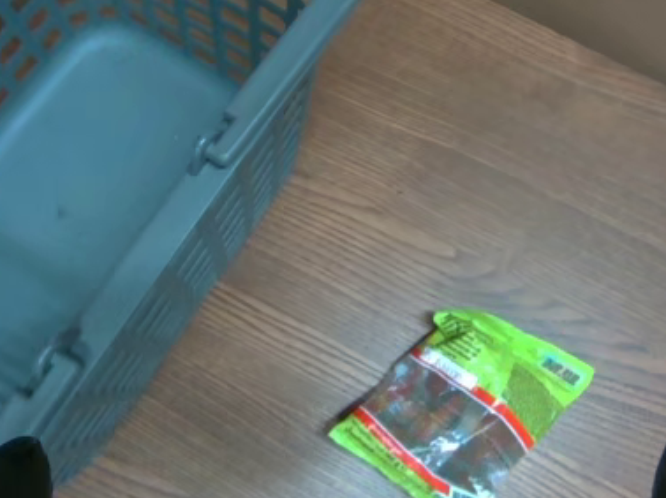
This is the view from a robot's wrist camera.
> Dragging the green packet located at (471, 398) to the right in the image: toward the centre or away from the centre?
away from the centre
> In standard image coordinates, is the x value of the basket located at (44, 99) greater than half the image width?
no
